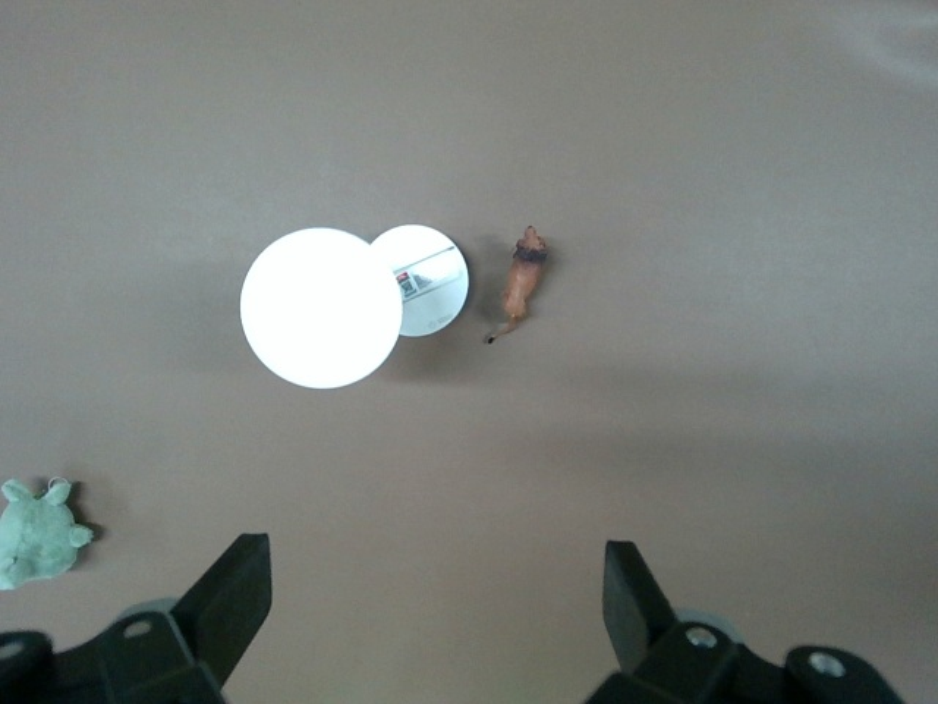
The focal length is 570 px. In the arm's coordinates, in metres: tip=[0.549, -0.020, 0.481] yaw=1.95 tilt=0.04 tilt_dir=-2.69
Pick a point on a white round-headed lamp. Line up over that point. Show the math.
White round-headed lamp: at (320, 297)
Where the gripper would land: (466, 390)
Error right in the picture ~ -0.102 m
Error up in the picture ~ 0.096 m
Picture right, in the arm's axes = (cos(yaw), sin(yaw)) = (cos(1.95), sin(1.95)) = (-0.370, 0.929)
Picture up, in the arm's axes = (-sin(yaw), cos(yaw)) = (-0.929, -0.370)
Move = error right * picture right + error up * picture up = -0.102 * (-0.370, 0.929) + 0.096 * (-0.929, -0.370) = (-0.051, -0.130) m
Target = tip + move = (0.549, -0.020) + (-0.051, -0.130) = (0.498, -0.150) m
Distance to move = sqrt((-0.051)**2 + (-0.130)**2) = 0.140 m
Lined up already (within 0.02 m)? 0.140 >= 0.02, so no
